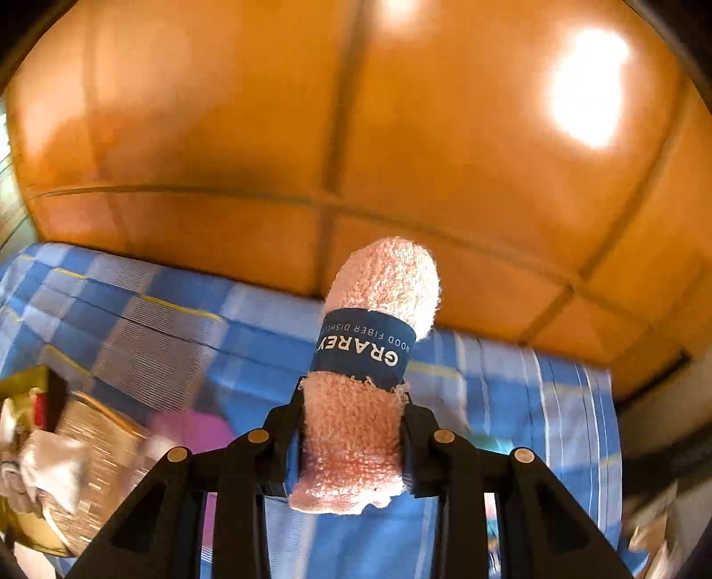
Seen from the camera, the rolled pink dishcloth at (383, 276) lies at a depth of 0.108m.
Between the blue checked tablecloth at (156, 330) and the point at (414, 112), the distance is 0.424m.
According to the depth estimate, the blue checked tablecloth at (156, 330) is 0.328m from the camera.
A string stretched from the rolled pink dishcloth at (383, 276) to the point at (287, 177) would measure 0.232m.
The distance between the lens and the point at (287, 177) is 0.276m.
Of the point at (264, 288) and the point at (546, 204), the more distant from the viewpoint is the point at (264, 288).
